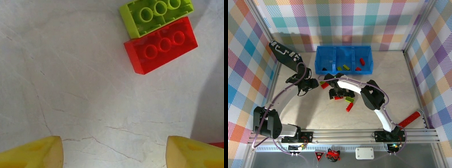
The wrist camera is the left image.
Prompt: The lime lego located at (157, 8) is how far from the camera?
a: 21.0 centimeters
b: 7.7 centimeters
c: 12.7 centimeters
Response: a

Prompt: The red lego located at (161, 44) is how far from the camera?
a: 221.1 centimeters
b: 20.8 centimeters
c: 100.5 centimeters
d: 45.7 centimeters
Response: b

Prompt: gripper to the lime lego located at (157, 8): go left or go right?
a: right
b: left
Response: a

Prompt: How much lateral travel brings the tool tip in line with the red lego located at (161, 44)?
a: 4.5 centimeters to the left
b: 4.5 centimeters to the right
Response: b

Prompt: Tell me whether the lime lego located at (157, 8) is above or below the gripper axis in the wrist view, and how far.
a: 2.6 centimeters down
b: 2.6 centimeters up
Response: b

